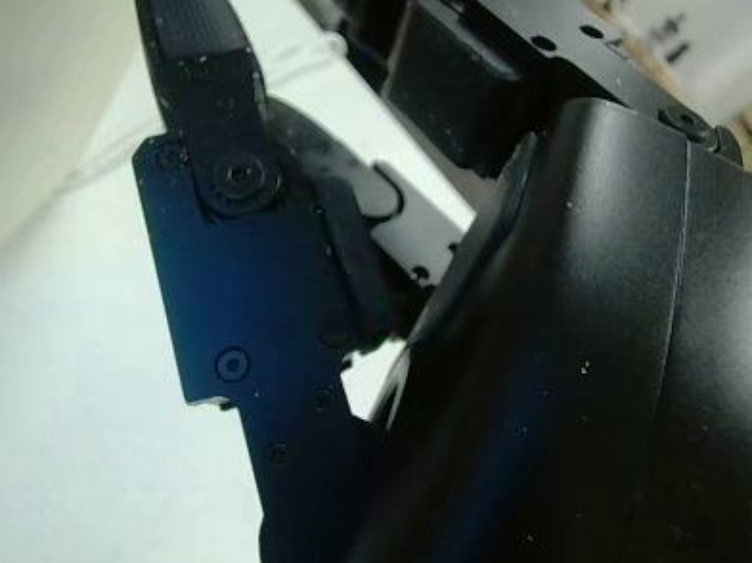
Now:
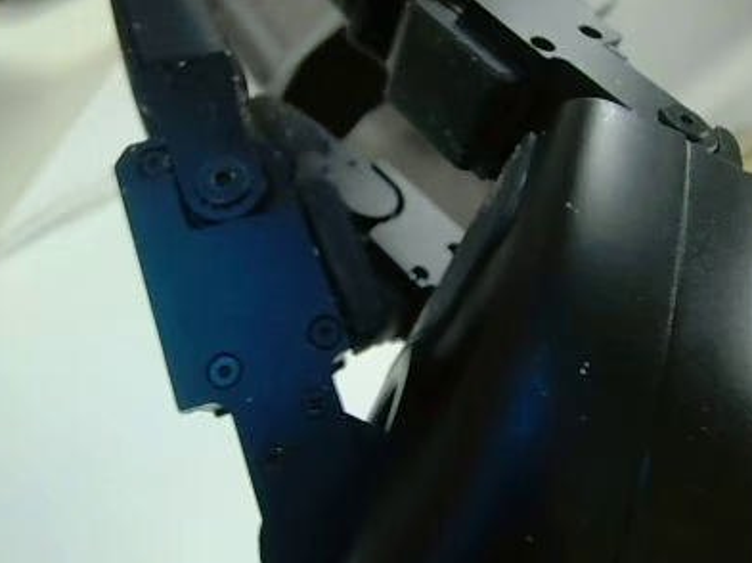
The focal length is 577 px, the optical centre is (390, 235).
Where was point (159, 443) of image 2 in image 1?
hidden
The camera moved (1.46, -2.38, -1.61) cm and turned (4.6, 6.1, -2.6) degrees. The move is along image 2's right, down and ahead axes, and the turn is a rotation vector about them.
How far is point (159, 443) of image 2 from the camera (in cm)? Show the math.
In image 1: hidden, so can't triangulate
Depth by eye ~ 31.7 cm
